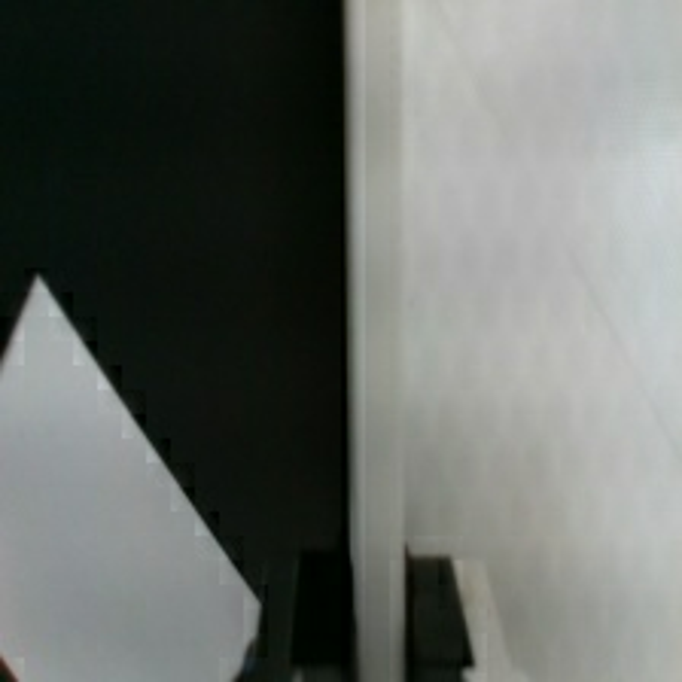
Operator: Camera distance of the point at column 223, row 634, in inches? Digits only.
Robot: 5
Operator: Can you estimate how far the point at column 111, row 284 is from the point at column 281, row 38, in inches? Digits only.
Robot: 2
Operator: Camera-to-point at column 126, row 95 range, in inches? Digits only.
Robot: 4
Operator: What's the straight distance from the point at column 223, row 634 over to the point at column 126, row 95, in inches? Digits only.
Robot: 3
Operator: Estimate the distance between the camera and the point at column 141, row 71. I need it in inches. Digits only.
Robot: 4
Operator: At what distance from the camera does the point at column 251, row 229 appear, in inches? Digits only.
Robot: 4
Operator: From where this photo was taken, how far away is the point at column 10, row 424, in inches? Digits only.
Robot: 5
